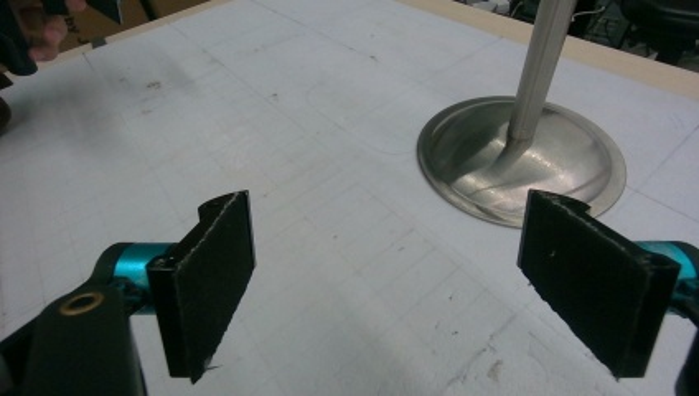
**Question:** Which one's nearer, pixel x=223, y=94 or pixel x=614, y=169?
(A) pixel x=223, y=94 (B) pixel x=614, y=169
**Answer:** (B)

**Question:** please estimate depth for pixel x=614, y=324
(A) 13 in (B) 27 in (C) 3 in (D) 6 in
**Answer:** (C)

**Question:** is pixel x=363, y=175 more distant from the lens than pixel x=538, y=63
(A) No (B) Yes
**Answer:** (B)

